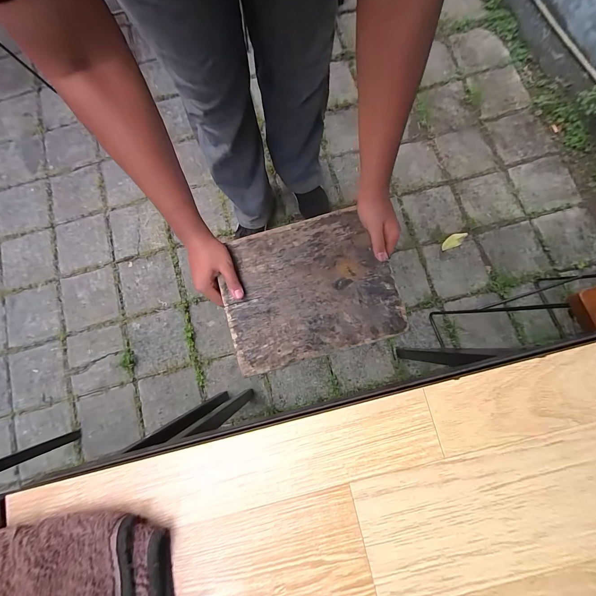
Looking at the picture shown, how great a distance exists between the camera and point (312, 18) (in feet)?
1.724

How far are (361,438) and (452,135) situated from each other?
130.9 centimetres

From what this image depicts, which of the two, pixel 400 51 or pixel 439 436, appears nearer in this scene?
pixel 439 436

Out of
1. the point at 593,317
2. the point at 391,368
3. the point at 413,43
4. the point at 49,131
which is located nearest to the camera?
the point at 413,43

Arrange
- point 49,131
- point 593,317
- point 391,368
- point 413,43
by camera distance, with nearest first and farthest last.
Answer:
point 413,43 < point 593,317 < point 391,368 < point 49,131

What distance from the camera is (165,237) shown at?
1.065 metres

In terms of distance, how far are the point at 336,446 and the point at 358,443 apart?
0.018 m

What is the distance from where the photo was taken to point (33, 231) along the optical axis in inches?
43.01

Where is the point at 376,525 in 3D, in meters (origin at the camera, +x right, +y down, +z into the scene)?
(0.063, 0.182, 0.233)

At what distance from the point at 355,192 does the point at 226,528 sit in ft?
3.541

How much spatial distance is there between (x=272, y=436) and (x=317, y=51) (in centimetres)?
71.1

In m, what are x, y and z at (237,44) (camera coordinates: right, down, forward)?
(-0.117, -0.497, 0.557)

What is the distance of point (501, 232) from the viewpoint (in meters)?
1.053

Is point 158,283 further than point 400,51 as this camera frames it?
Yes

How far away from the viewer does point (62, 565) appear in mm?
218

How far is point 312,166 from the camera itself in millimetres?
937

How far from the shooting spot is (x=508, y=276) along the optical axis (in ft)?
3.300

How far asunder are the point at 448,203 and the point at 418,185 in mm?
133

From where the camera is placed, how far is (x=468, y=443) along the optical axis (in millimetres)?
240

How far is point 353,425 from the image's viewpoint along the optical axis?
0.808 ft

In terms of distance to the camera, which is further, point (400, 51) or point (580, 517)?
point (400, 51)

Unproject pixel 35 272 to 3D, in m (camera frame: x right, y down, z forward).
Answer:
(-0.970, -0.093, 1.069)

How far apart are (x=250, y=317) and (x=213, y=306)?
577 millimetres
